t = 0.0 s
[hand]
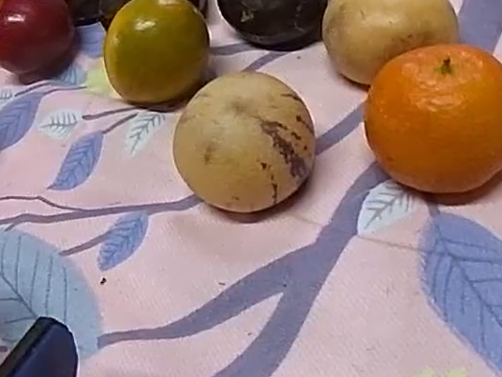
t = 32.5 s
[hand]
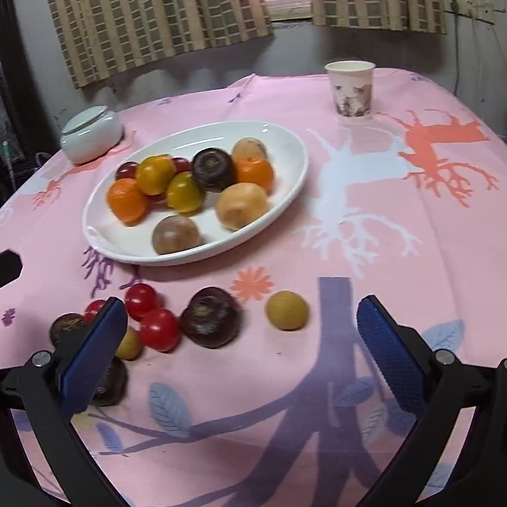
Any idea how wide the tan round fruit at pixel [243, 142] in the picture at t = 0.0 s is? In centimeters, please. roughly 4.0cm
